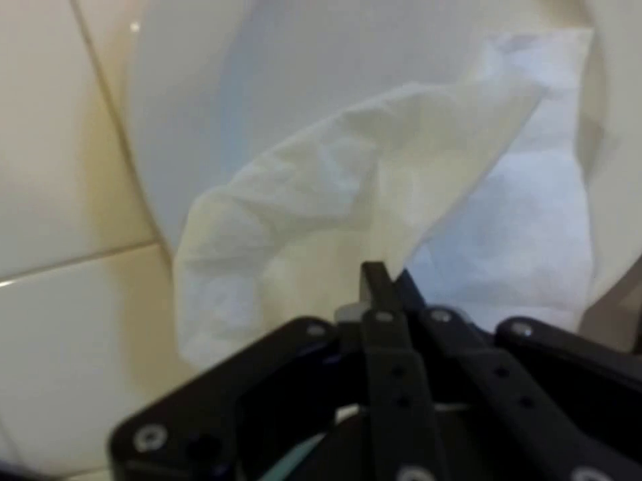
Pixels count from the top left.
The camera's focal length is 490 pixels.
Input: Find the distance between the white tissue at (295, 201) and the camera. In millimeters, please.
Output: 172
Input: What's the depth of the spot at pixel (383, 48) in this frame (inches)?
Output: 7.5
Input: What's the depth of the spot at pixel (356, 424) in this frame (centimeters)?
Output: 9.3
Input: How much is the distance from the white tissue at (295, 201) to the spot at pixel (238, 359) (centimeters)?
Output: 7.6
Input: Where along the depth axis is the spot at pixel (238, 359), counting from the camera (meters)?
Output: 0.108
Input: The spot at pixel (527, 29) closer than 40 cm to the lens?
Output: yep
